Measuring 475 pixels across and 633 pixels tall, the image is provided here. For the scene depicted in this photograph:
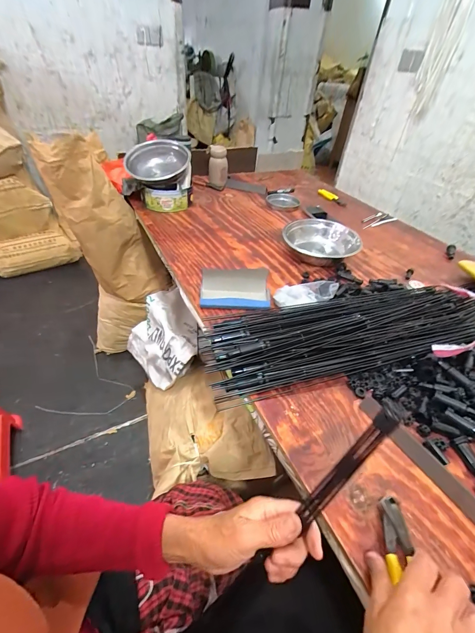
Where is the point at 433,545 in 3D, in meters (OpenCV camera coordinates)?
(0.244, 0.286, 0.359)

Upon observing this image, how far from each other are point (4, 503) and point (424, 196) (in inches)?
89.39

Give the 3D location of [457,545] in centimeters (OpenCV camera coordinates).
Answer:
(27.5, 28.7, 36.0)

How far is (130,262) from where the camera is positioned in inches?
47.27

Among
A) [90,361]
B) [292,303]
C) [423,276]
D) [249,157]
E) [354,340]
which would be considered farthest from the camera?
[90,361]

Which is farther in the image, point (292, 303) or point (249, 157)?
point (249, 157)

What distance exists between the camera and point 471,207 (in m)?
1.58

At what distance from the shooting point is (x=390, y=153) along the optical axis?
6.248ft

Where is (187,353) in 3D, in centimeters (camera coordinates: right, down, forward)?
(-16.5, 12.2, 94.5)

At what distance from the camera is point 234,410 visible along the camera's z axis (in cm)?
79.4

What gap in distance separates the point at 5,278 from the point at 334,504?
8.372ft

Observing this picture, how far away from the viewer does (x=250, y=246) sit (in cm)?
89.7

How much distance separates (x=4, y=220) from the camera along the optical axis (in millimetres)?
1949

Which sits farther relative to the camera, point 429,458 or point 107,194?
point 107,194

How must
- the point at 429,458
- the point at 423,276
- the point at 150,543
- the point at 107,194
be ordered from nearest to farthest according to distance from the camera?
the point at 150,543 → the point at 429,458 → the point at 423,276 → the point at 107,194

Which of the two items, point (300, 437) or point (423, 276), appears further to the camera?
point (423, 276)

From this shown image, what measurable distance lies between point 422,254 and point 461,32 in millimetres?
1330

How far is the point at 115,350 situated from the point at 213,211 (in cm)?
90.6

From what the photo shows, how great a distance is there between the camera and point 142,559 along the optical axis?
32.5 centimetres

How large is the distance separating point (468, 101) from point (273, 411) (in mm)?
1919

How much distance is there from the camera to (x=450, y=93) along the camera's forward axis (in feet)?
4.86

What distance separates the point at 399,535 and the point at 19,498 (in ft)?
1.46

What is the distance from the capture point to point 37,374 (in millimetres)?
1488
